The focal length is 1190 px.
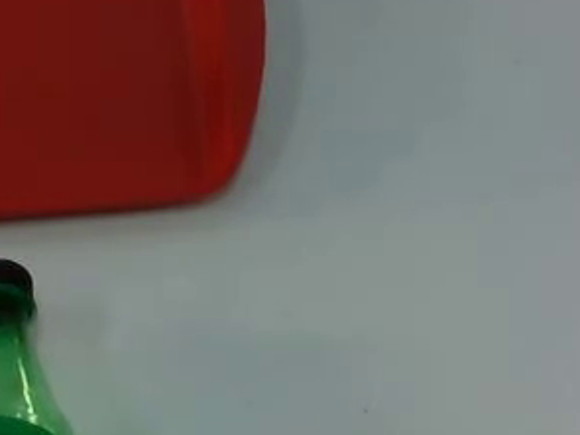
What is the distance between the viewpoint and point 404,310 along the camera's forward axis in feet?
1.62

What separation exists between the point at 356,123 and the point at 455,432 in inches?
6.77

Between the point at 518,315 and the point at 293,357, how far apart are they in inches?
3.63

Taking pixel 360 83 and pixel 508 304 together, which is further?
pixel 360 83

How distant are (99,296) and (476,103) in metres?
0.20

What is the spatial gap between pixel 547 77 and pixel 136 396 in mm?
261

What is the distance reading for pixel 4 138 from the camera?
551 mm

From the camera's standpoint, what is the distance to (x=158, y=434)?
17.64 inches

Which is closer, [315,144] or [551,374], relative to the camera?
[551,374]

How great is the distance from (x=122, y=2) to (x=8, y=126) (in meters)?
0.10

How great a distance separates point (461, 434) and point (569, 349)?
0.06 metres

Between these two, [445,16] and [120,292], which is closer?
[120,292]

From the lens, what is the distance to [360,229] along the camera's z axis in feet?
1.72

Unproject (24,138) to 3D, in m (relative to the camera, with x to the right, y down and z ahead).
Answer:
(-0.123, -0.037, 0.551)

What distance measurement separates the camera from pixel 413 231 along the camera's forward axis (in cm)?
52.3

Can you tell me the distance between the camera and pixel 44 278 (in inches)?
19.62

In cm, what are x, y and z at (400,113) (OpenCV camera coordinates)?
(5.1, -4.8, 57.4)

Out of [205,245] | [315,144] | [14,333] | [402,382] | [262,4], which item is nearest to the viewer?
[14,333]

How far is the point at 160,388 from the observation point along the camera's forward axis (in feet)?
1.52

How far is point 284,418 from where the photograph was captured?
45.5 cm

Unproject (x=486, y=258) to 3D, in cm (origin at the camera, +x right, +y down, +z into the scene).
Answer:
(8.2, 1.8, 51.4)

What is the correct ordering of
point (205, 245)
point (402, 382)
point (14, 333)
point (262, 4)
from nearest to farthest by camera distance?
point (14, 333)
point (402, 382)
point (205, 245)
point (262, 4)

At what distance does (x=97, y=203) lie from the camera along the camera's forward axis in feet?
1.70
